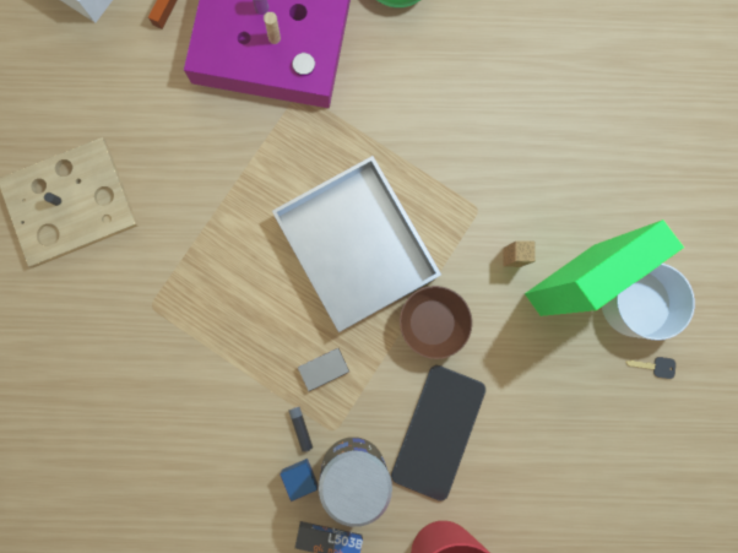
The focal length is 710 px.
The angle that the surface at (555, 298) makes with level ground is 90 deg.
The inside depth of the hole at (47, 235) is 0.8 centimeters.
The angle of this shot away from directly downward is 5 deg.
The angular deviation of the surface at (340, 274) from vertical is 90 deg.
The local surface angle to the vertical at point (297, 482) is 90 deg.
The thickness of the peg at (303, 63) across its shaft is 2.5 centimeters.
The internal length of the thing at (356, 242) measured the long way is 15.3 centimeters.
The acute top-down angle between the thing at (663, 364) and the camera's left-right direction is 8 deg.
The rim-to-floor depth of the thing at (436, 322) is 3.2 centimeters.
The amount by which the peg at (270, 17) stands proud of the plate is 5.4 centimeters.
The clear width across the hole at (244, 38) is 1.6 centimeters.
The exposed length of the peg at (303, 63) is 0.9 centimeters.
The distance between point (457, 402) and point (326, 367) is 15.8 centimeters.
